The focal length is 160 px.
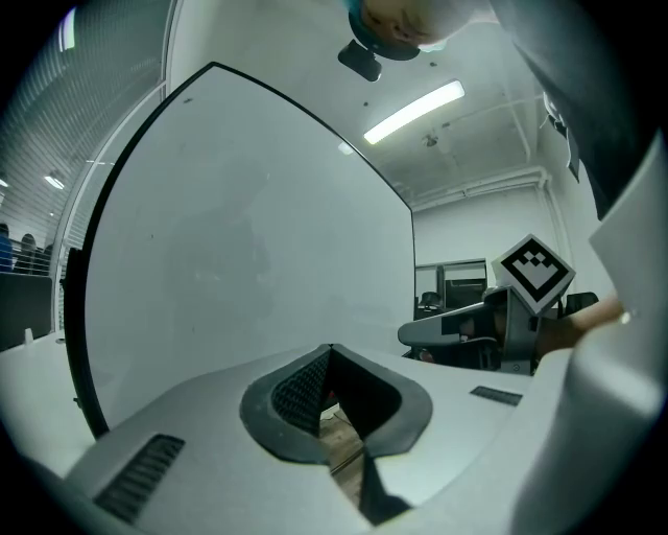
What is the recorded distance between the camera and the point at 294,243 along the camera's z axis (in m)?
0.307

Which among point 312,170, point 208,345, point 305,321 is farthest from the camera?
point 312,170

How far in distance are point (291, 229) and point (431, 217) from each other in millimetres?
3157

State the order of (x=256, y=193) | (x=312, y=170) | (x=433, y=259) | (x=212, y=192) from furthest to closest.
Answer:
1. (x=433, y=259)
2. (x=312, y=170)
3. (x=256, y=193)
4. (x=212, y=192)

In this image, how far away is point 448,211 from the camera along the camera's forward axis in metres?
2.443

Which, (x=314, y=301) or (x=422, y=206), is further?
(x=422, y=206)

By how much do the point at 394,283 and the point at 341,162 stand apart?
1.541ft

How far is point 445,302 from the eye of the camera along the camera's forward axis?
85.33 inches

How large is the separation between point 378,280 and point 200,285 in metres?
0.465

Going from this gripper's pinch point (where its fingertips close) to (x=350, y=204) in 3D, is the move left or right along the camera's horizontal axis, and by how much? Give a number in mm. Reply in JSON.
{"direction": "right", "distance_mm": 40}

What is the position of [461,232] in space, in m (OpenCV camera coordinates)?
(2.181, -0.560, 2.235)

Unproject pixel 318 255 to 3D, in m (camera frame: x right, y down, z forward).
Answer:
(-0.033, -0.022, 0.346)

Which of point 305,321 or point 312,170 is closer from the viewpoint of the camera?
point 305,321

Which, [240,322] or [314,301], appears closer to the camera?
[240,322]

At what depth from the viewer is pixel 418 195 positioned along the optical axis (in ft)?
8.720

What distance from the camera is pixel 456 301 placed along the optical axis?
82.32 inches

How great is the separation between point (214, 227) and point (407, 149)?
8.637 ft

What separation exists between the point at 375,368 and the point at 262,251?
0.250 m

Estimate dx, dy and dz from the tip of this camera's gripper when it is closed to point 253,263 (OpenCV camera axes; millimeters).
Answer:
(-142, -56, 135)

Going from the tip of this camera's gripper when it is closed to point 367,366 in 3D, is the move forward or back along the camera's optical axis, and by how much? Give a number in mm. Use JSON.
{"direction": "back", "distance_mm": 39}

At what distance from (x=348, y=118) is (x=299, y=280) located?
7.603ft

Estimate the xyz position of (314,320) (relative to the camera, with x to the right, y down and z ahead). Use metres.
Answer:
(-0.040, 0.115, 0.318)

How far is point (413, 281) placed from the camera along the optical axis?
748mm

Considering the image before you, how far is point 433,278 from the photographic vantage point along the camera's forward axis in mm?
2397

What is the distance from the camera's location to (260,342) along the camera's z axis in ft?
0.774

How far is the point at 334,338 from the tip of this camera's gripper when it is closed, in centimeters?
26.6

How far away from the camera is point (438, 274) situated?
91.43 inches
